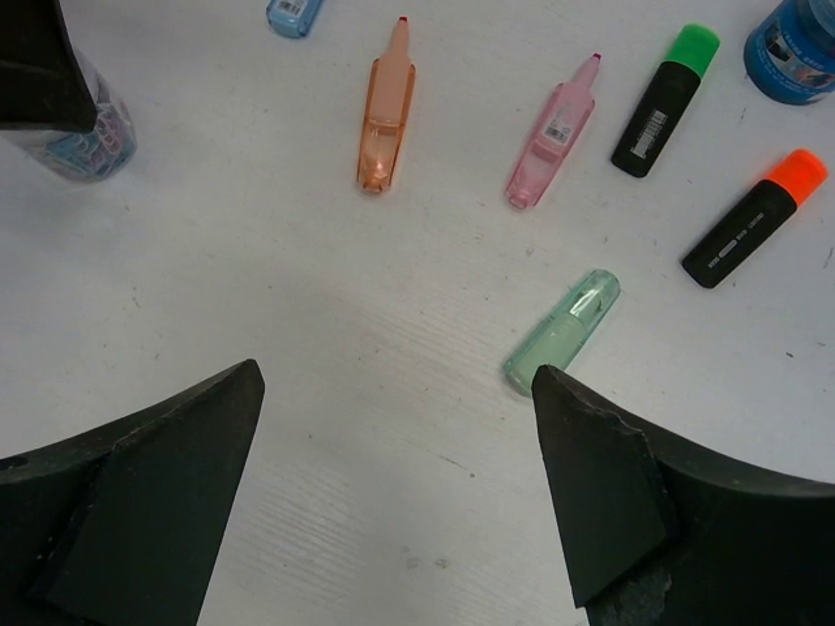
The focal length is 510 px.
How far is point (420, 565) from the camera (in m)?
0.268
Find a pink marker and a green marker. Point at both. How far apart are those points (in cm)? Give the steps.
Pink marker: at (553, 124), depth ≈ 30.2 cm
Green marker: at (562, 329), depth ≈ 28.1 cm
Offset in the image plane ≈ 12.1 cm
Depth offset = 30.2 − 28.1 = 2.1 cm
Distance = √(offset in the image plane² + depth offset²) = √(12.1² + 2.1²) = 12.3 cm
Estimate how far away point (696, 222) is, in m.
0.310
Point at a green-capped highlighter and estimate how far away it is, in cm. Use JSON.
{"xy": [663, 104], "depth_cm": 30.7}
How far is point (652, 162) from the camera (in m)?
0.305
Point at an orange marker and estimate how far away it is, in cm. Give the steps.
Location: (386, 110)
Edges: (366, 100), (409, 108)
Size in pixels = √((409 − 366)² + (108 − 100)²) = 44 px
Real size ≈ 2.5 cm
Depth = focal length × real size / size in pixels = 510 × 2.5 / 44 = 29.0 cm
